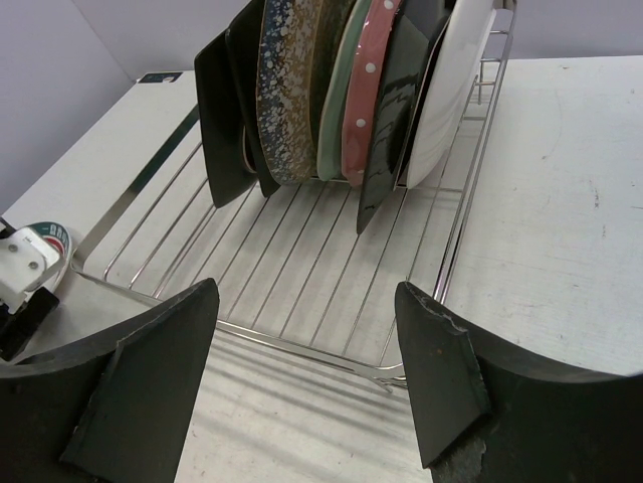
### Tell me the sideways distance I'd have to cover to line up with the grey speckled at 286,45. In cm, please. Number only. Count right as positive.
-1.8

### Work out how far left or right the white plate at 472,17 is from the claw. In cm, please. Number only. Count right as positive.
10.9

### Compute the distance from the fingertips to the dish rack at 306,287. In cm, please. Number only.
24.2

### How far past the fingertips, in the pointing direction, is the white plate at 472,17? In cm, please. Number only.
21.1

### Please estimate how far the grey speckled at 286,45 lies ahead of the gripper tips along its pointing axis. In cm, please. Number only.
17.9

